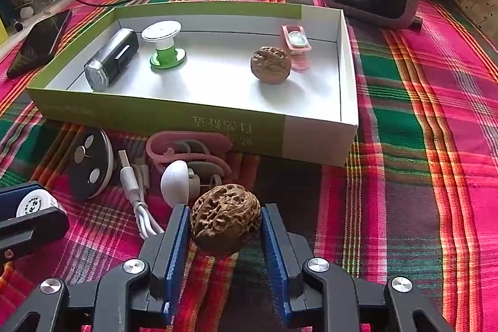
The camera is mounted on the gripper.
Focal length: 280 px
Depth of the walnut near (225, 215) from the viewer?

10.4cm, roughly.

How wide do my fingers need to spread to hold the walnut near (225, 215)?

Somewhere near 3.0cm.

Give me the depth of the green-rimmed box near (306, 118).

Its depth is about 13.3cm.

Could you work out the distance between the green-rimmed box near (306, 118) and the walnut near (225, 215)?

Roughly 6.3cm in a straight line.

